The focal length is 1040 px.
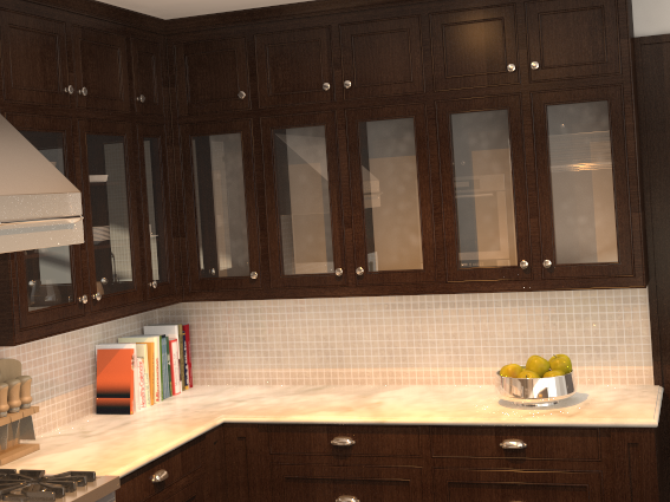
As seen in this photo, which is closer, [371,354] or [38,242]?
[38,242]

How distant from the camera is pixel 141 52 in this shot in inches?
173

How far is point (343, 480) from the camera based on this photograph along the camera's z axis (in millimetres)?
4146

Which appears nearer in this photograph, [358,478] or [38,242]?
[38,242]

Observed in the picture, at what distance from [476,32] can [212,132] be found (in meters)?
1.23

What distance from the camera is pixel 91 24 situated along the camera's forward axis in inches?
159

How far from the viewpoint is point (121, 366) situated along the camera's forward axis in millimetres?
4438

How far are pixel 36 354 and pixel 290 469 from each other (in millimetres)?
1099

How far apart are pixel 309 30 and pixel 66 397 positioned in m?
1.82

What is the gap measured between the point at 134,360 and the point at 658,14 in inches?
103

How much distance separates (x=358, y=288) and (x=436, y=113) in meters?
0.80

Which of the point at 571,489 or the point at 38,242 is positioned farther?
the point at 571,489

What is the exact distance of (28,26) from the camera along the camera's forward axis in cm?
365

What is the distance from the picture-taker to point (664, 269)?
167 inches

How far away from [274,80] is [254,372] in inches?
54.1

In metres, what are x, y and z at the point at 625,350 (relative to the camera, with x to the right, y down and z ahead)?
(1.20, 0.41, 4.33)

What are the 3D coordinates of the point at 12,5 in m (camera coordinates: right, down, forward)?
(-1.11, -0.85, 3.56)

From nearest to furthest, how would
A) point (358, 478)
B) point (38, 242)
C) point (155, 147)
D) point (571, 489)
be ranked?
1. point (38, 242)
2. point (571, 489)
3. point (358, 478)
4. point (155, 147)

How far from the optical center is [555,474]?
3856mm

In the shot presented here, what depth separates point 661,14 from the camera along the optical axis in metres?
4.18

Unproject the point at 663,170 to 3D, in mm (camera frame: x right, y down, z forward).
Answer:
(1335, -327, 4220)

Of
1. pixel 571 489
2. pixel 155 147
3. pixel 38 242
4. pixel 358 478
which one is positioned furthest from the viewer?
pixel 155 147

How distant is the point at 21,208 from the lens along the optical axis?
10.2 feet
